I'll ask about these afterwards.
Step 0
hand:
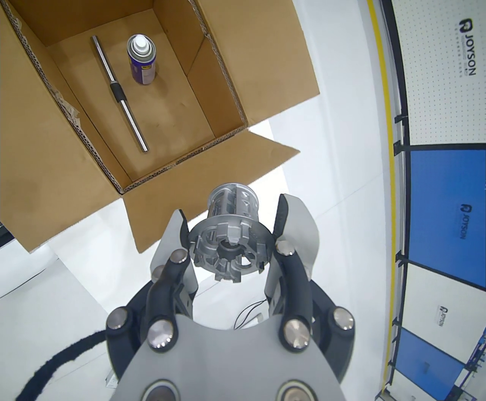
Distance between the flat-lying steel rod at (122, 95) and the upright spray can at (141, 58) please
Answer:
97 mm
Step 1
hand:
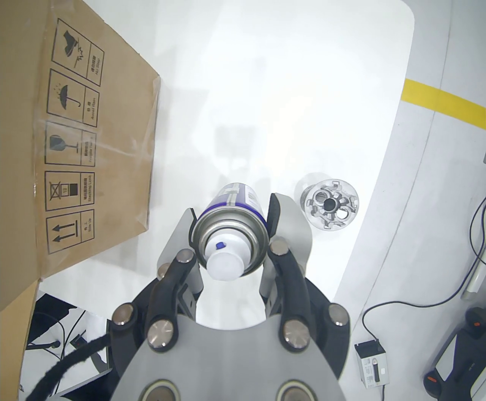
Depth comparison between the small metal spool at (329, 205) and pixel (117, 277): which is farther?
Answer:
pixel (117, 277)
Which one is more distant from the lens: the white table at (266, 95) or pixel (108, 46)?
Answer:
the white table at (266, 95)
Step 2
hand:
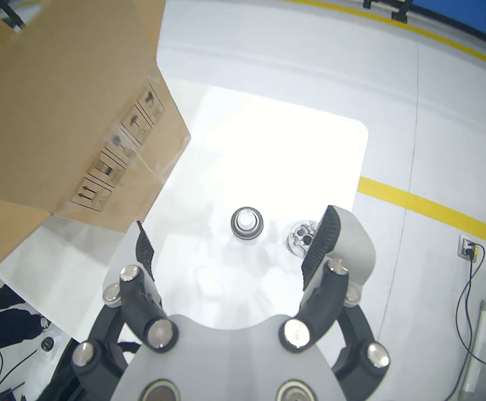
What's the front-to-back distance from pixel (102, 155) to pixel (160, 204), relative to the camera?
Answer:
138 mm
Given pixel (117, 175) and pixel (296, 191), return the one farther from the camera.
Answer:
pixel (296, 191)
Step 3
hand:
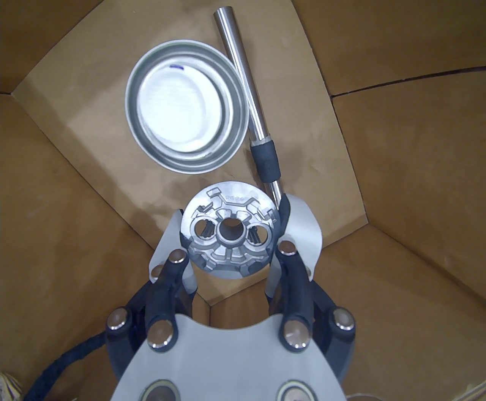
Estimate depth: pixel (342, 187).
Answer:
193 mm
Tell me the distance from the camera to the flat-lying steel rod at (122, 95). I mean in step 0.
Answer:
347 mm
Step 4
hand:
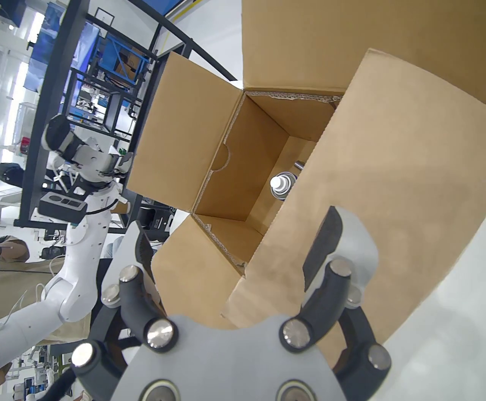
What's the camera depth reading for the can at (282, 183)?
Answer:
259 mm
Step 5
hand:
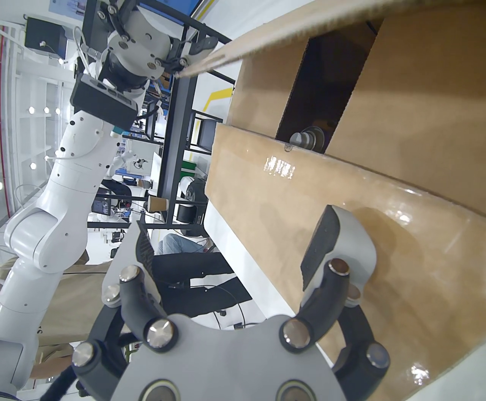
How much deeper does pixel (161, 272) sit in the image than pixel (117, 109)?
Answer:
683 mm
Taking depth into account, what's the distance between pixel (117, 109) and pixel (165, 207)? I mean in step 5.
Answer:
650 mm
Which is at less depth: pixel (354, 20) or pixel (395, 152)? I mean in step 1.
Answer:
pixel (354, 20)
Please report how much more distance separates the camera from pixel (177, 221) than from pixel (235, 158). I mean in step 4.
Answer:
353 mm
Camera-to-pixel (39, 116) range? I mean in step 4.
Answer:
472 mm
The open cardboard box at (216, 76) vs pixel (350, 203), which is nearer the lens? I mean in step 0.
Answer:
the open cardboard box at (216, 76)
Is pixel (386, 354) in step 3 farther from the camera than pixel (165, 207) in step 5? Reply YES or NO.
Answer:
NO
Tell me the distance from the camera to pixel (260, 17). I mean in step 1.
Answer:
222 mm
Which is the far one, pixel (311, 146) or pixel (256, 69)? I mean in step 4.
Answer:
pixel (311, 146)
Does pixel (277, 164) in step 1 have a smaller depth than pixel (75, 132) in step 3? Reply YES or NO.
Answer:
NO
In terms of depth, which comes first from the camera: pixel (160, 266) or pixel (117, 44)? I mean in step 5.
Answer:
pixel (117, 44)
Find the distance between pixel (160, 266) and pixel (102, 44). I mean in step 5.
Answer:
985 mm
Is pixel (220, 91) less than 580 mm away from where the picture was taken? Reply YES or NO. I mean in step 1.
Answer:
YES
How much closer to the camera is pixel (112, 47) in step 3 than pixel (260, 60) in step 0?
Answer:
143 mm
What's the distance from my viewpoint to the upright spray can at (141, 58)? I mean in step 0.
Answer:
282 mm
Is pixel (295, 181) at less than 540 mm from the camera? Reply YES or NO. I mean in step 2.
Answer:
YES
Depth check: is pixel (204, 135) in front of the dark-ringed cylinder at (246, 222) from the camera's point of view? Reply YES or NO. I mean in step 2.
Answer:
NO
